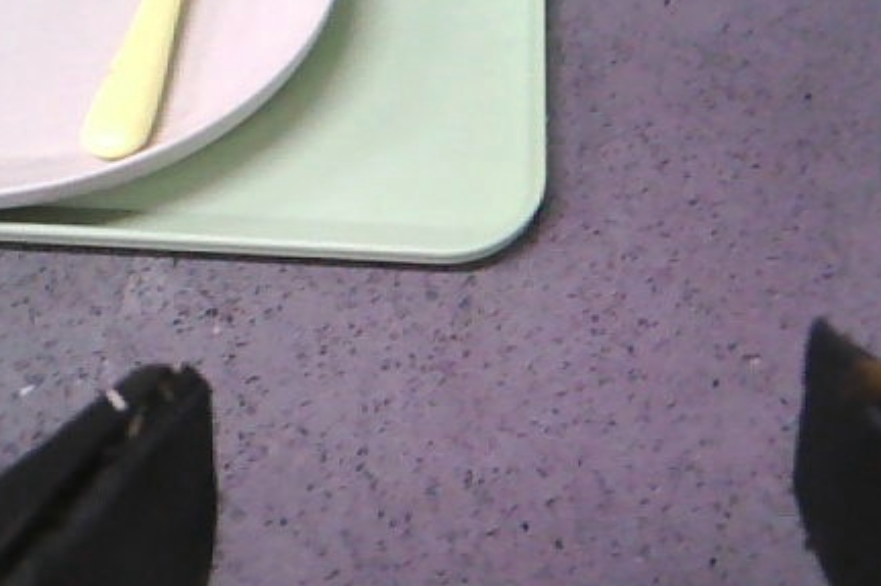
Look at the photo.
Q1. hey which is nearer the gripper tips, the plate seen at (1, 33) or the tray seen at (395, 152)?
(A) the tray
(B) the plate
A1. (A)

Q2. The fork seen at (119, 121) is on the left or the right of the end effector?
(A) left
(B) right
A2. (A)

Q3. What advance is still needed to bring the fingertips level with the fork seen at (119, 121)?
(A) 23.3 centimeters
(B) 48.2 centimeters
A3. (A)

